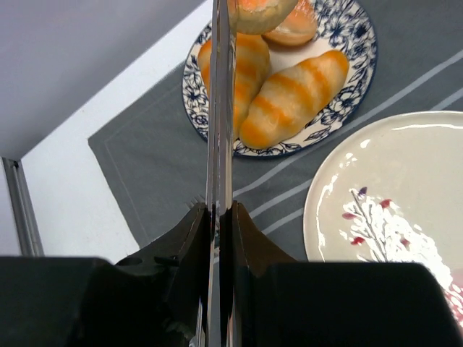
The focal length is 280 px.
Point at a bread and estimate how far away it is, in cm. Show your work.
Position in the image: (290, 99)
Endpoints: (245, 144), (338, 51)
Span in pixels = √((338 − 245)² + (144 − 51)²) = 132 px
Physical span ≈ 12.8 cm
Distance from the camera = focal length × physical span ÷ span in pixels = 280 × 12.8 ÷ 132 = 27.2 cm
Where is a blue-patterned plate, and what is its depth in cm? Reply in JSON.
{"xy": [346, 30], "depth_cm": 29.6}
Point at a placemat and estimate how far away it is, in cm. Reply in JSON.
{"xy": [150, 152], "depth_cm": 36.1}
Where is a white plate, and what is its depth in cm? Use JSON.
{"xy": [385, 202], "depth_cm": 25.0}
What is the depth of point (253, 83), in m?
0.295
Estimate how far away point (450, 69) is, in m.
0.259
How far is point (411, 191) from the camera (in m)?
0.244
